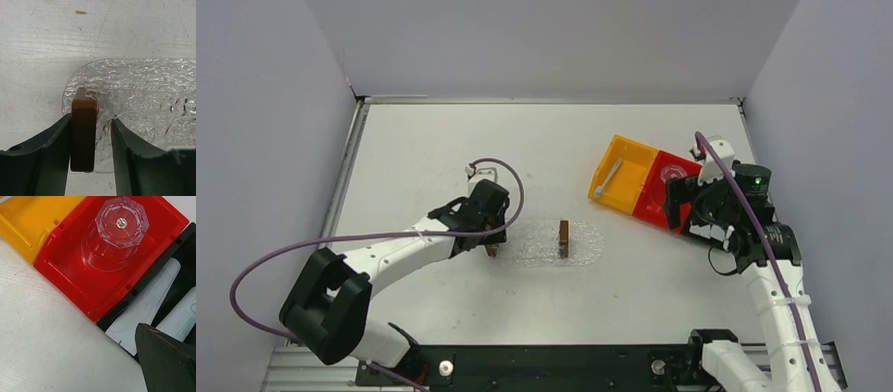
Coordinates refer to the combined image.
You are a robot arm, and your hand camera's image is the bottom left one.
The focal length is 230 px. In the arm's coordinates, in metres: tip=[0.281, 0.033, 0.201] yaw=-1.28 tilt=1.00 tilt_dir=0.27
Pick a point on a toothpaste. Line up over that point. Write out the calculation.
Toothpaste: at (149, 300)
Spot straight below the gripper: (61, 329)
Gap right in the picture ≈ 0.119 m
Gap up in the picture ≈ 0.038 m
Picture right, in the arm's axes = (cos(yaw), sin(yaw)) = (cos(-1.28), sin(-1.28)) = (0.287, -0.958)
Picture up, in the arm's axes = (-sin(yaw), cos(yaw)) = (0.958, 0.287)
Move = gap right · picture right + gap up · picture up = 0.119 · (0.287, -0.958) + 0.038 · (0.958, 0.287) = (0.071, -0.103) m
Goal = tip + move = (0.281, 0.033) + (0.071, -0.103) = (0.352, -0.070) m
Distance to move = √(0.071² + (-0.103)²) = 0.125 m
Lined up before moving (within 0.02 m)? 0.125 ≥ 0.02, so no
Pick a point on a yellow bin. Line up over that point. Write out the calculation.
Yellow bin: at (30, 217)
Spot straight below the gripper: (61, 329)
Gap right in the picture ≈ -0.053 m
Gap up in the picture ≈ 0.176 m
Picture right, in the arm's axes = (cos(yaw), sin(yaw)) = (cos(-1.28), sin(-1.28)) = (0.287, -0.958)
Picture up, in the arm's axes = (-sin(yaw), cos(yaw)) = (0.958, 0.287)
Move = gap right · picture right + gap up · picture up = -0.053 · (0.287, -0.958) + 0.176 · (0.958, 0.287) = (0.153, 0.101) m
Goal = tip + move = (0.281, 0.033) + (0.153, 0.101) = (0.434, 0.134) m
Distance to move = √(0.153² + 0.101²) = 0.183 m
Lined up before moving (within 0.02 m)? 0.183 ≥ 0.02, so no
